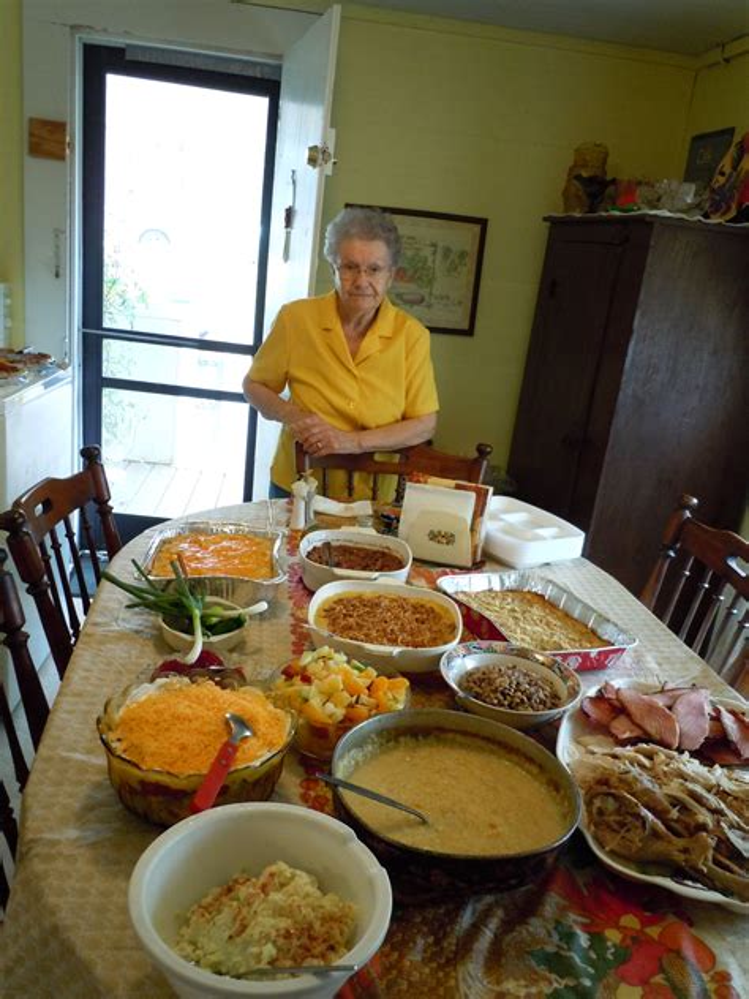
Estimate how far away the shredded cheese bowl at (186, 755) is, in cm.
85.8
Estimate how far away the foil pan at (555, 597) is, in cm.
145.5
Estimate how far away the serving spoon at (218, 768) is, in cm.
80.2
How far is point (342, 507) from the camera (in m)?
1.942
